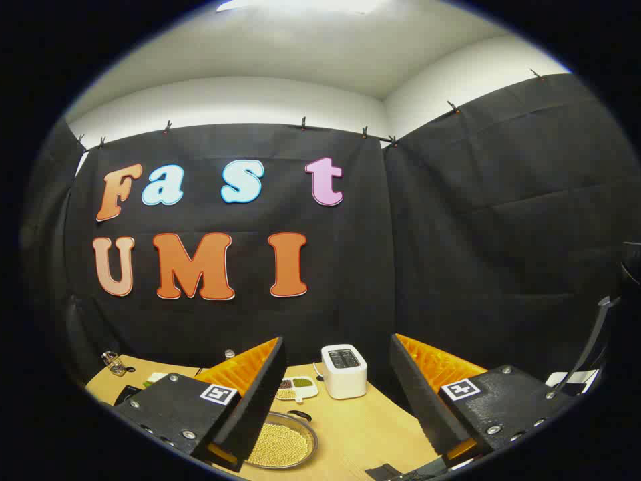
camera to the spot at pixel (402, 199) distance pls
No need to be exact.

around 111 cm

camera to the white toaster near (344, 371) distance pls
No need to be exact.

around 49 cm

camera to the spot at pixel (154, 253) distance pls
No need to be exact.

around 73 cm

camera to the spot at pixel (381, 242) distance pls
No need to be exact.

around 106 cm

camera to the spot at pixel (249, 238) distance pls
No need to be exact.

around 88 cm

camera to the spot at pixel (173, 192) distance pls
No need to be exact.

around 82 cm

